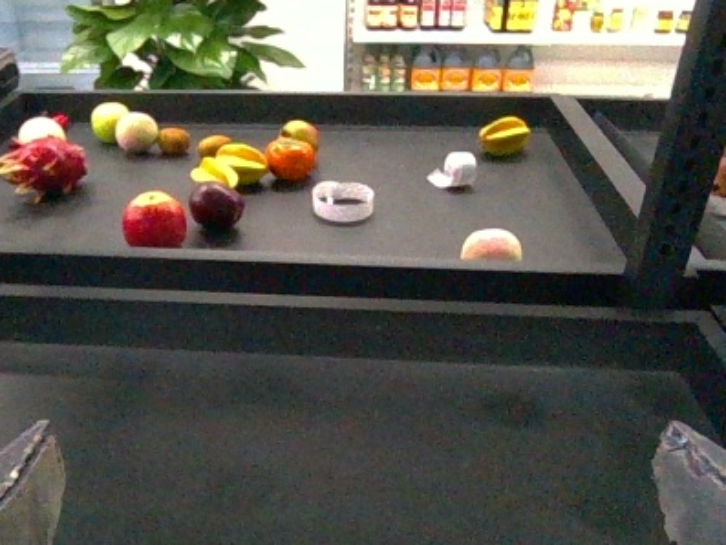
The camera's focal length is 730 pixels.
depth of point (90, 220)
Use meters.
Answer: 1.087 m
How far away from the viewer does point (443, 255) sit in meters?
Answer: 1.041 m
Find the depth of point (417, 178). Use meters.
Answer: 1.263 m
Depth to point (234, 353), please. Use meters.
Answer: 0.826 m
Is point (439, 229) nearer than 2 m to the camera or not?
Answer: yes
